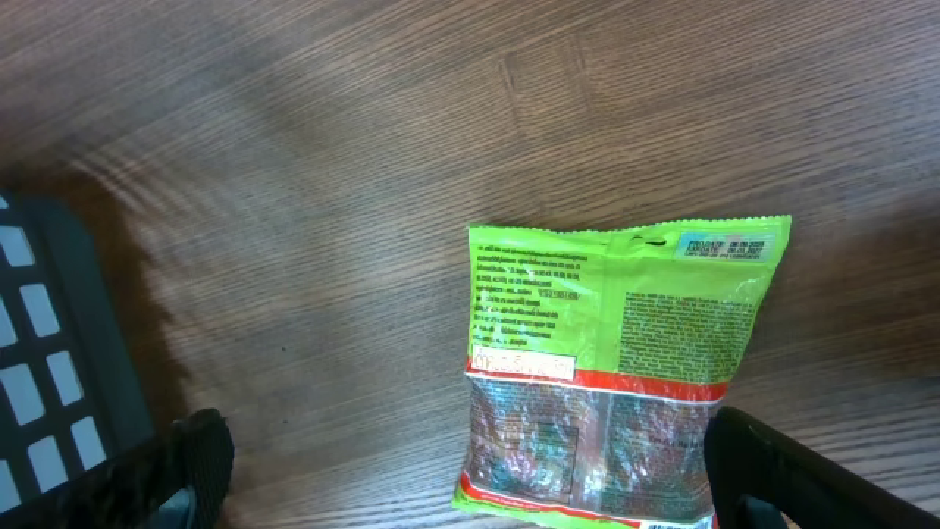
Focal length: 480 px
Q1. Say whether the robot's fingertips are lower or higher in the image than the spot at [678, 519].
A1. higher

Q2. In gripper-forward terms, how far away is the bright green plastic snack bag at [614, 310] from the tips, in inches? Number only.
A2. 4.7

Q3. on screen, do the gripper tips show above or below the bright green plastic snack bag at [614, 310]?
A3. below

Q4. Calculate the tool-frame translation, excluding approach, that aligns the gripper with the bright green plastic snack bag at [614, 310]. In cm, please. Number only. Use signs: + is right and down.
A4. (6.7, 4.4)

